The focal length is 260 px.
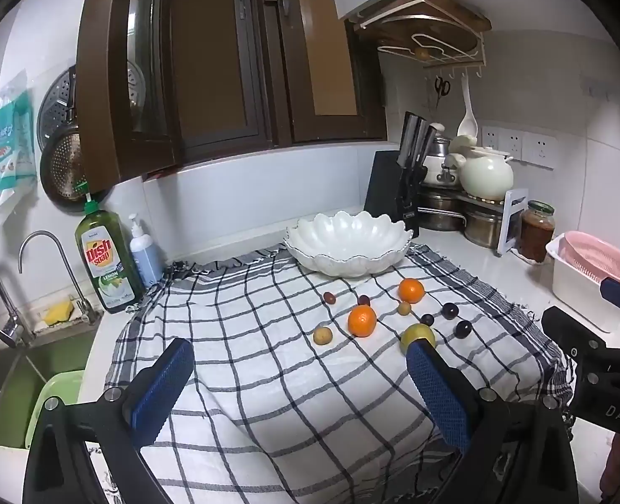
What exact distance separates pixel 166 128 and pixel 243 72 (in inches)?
13.18

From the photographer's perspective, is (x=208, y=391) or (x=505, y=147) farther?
(x=505, y=147)

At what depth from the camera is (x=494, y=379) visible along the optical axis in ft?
0.771

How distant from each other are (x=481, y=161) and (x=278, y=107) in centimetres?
54.1

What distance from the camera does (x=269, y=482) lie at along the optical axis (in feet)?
0.544

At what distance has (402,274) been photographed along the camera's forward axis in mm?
497

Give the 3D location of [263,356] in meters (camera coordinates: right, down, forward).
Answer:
(-0.064, 0.144, 0.330)

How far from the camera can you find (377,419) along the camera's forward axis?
228mm

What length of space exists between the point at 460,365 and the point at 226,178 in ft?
1.950

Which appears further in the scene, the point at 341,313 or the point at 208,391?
the point at 341,313

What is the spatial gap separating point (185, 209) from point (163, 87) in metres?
0.300

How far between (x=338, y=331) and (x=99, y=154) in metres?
0.422

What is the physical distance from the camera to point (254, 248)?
2.140 ft

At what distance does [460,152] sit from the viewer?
0.551 metres

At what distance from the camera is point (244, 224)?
25.20 inches

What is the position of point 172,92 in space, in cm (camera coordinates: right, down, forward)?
(-37.6, -45.4, 54.5)

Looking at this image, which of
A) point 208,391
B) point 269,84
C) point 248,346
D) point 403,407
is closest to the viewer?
point 403,407

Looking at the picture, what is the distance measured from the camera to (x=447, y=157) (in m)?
0.547

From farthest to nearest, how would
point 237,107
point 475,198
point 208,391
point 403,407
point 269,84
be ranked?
point 237,107, point 269,84, point 475,198, point 208,391, point 403,407

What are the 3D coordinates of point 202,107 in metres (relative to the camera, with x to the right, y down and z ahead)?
(-0.301, -0.421, 0.609)

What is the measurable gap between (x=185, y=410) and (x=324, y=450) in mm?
173

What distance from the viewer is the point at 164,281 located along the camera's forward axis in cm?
51.7

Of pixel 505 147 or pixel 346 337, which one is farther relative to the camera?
pixel 505 147
